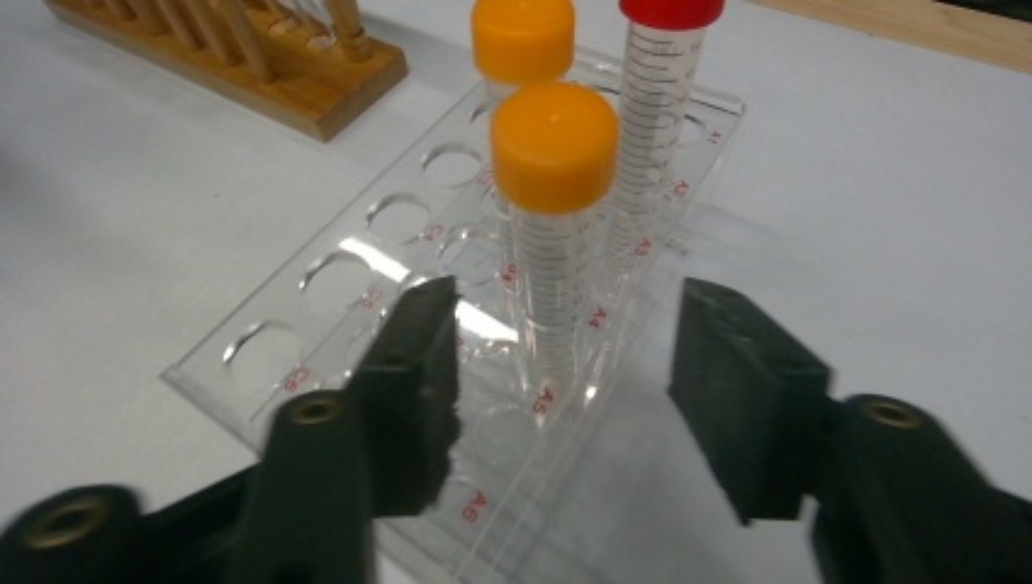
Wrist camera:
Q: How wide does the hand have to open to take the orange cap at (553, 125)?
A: 19 mm
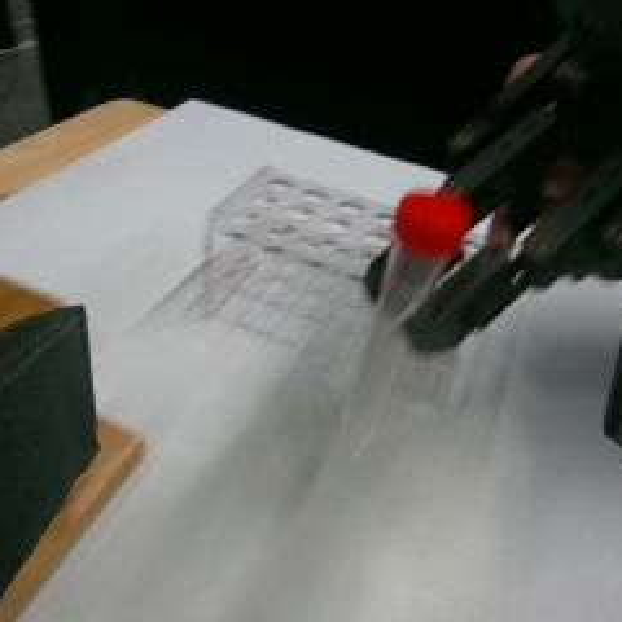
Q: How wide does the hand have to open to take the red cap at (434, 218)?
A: 21 mm
